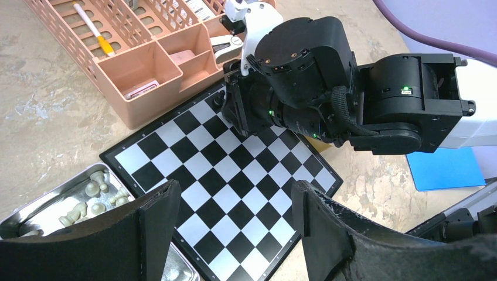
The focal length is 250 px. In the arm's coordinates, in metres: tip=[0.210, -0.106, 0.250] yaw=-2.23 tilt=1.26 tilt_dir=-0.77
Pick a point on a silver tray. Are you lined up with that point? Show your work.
Silver tray: pixel (37, 218)
Where the gripper would land if lowered vertically: (188, 223)
Error right in the picture ≈ -0.173 m
Error up in the picture ≈ -0.002 m
Picture right, in the arm's axes = (cos(yaw), sin(yaw)) = (cos(-2.23), sin(-2.23)) = (-0.612, -0.790)
Picture up, in the arm's axes = (-sin(yaw), cos(yaw)) = (0.790, -0.612)
Move = error right · picture right + error up · picture up = -0.173 · (-0.612, -0.790) + (-0.002) · (0.790, -0.612) = (0.104, 0.138) m
New position = tip + move = (0.210, -0.106) + (0.104, 0.138) = (0.314, 0.032) m
Length of the move = √(0.104² + 0.138²) = 0.173 m
Lined up (within 0.02 m)? 0.173 ≥ 0.02, so no
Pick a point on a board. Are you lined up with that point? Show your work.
Board: pixel (235, 171)
Where the gripper would land if lowered vertically: (188, 223)
Error right in the picture ≈ 0.064 m
Error up in the picture ≈ 0.080 m
Picture right, in the arm's axes = (cos(yaw), sin(yaw)) = (cos(-2.23), sin(-2.23)) = (-0.612, -0.790)
Picture up, in the arm's axes = (-sin(yaw), cos(yaw)) = (0.790, -0.612)
Move = error right · picture right + error up · picture up = 0.064 · (-0.612, -0.790) + 0.080 · (0.790, -0.612) = (0.024, -0.100) m
New position = tip + move = (0.210, -0.106) + (0.024, -0.100) = (0.234, -0.206) m
Length of the move = √(0.024² + (-0.100)²) = 0.103 m
Lined up (within 0.02 m)? 0.103 ≥ 0.02, so no
